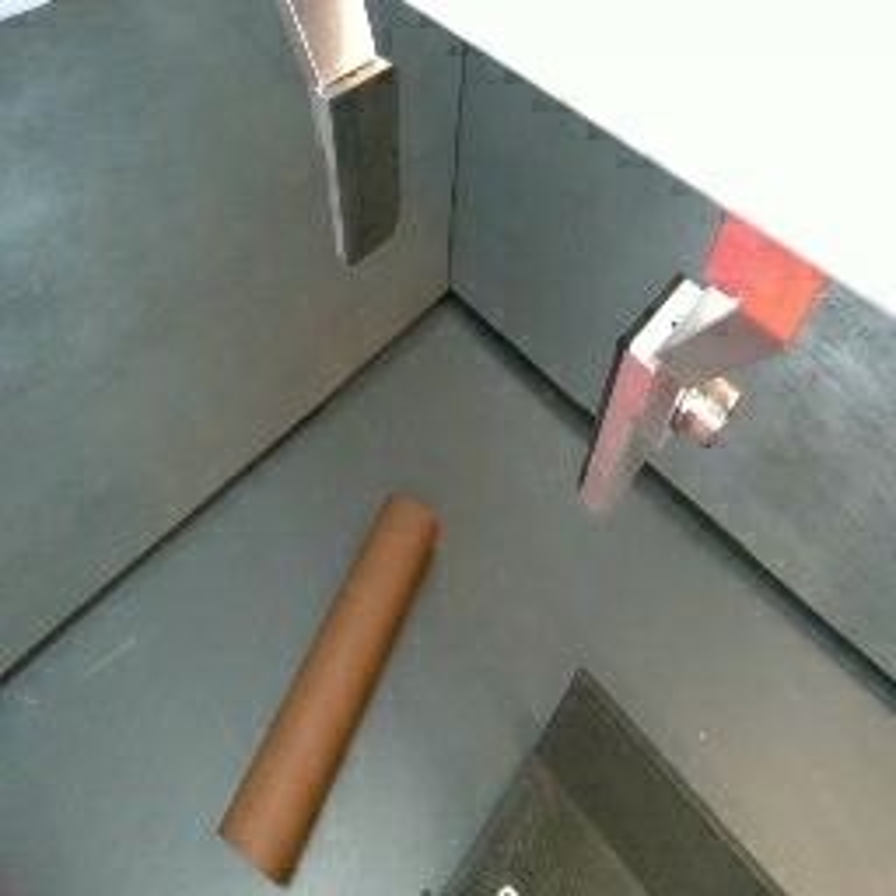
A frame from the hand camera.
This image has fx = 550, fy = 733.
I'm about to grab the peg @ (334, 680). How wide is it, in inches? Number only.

1.3

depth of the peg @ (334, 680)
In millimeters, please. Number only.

261

